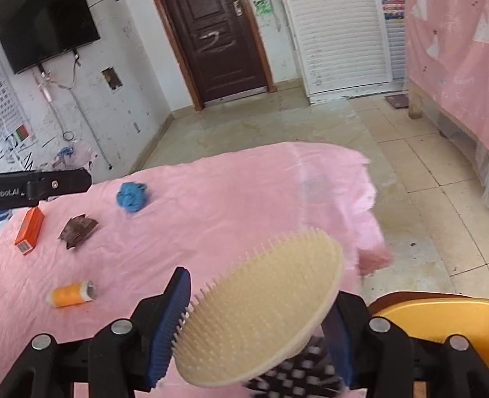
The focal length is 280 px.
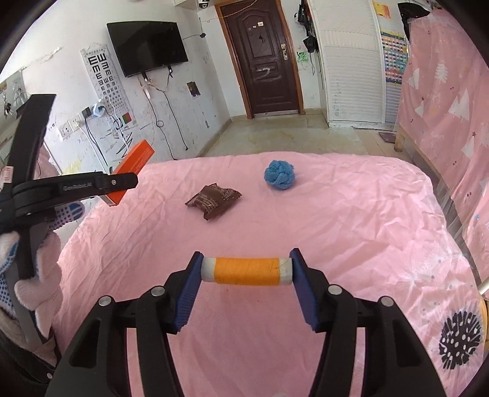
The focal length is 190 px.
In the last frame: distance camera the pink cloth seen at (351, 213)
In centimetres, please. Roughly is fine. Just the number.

16

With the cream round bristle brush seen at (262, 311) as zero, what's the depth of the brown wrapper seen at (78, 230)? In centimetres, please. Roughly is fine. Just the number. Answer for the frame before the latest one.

19

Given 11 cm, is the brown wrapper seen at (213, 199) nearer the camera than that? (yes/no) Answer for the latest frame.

No.

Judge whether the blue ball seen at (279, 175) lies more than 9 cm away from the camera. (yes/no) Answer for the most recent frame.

Yes.

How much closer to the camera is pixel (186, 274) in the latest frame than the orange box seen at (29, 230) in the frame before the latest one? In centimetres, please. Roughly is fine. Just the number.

22

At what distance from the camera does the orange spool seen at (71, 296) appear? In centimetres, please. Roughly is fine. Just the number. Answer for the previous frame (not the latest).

20

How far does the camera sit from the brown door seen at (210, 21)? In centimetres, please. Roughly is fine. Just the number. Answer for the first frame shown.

243

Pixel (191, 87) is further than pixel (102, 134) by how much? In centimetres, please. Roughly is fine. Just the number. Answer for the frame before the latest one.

101

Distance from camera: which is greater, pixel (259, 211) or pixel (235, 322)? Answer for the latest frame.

pixel (259, 211)

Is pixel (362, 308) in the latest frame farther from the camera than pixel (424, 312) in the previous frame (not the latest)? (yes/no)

No.

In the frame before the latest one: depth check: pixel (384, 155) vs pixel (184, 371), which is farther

pixel (384, 155)

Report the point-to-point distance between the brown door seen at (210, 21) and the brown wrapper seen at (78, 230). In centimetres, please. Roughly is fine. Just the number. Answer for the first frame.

282

